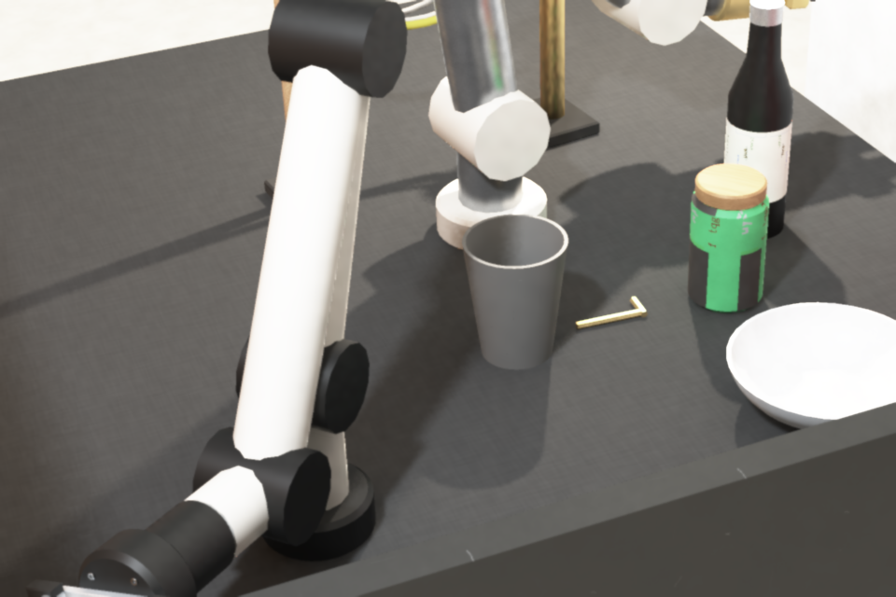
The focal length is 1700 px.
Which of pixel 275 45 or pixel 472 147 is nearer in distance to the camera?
pixel 275 45

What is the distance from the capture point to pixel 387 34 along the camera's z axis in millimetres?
1148

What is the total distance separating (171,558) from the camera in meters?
1.05

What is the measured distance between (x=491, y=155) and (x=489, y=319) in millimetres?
197

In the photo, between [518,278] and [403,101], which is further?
[403,101]

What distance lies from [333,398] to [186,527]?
156 millimetres

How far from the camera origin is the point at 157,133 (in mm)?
1860

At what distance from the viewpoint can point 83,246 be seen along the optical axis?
1.66 m

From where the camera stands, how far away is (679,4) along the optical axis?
1.64 metres

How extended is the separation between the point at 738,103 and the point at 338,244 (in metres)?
0.54

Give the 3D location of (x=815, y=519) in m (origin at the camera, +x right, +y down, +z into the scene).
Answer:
(0.168, 0.101, 0.775)

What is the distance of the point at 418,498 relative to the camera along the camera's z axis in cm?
131.8

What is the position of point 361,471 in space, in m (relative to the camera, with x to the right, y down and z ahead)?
(-0.066, 0.132, 1.294)

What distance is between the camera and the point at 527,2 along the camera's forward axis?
212.6 cm

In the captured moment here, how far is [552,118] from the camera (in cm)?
181.9

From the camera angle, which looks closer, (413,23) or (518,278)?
(518,278)

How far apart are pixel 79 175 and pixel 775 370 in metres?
0.78
